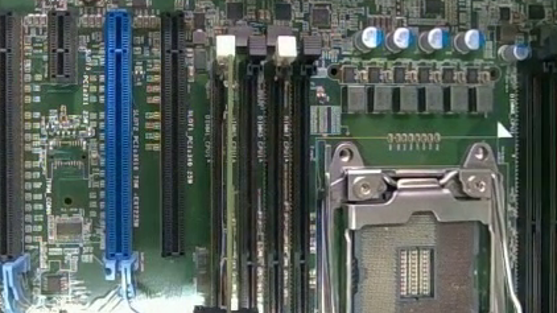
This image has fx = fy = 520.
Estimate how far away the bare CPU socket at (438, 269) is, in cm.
21.6
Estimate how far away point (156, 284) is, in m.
0.200
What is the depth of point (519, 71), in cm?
21.0
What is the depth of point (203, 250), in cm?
20.1
